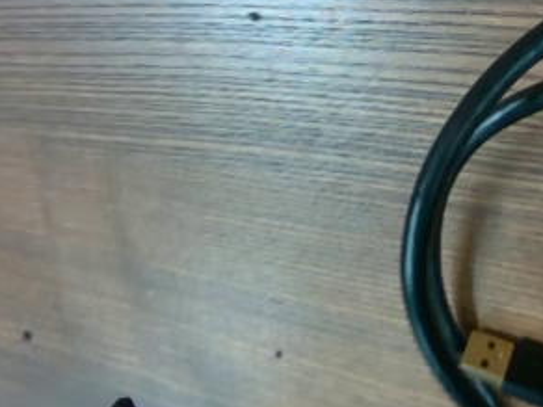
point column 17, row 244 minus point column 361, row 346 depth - 7.7 cm
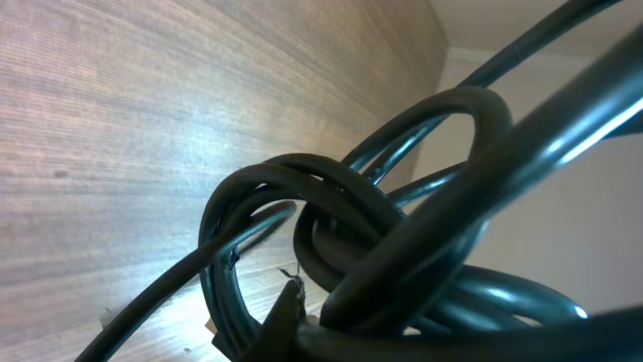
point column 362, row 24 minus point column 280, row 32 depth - 12.3 cm
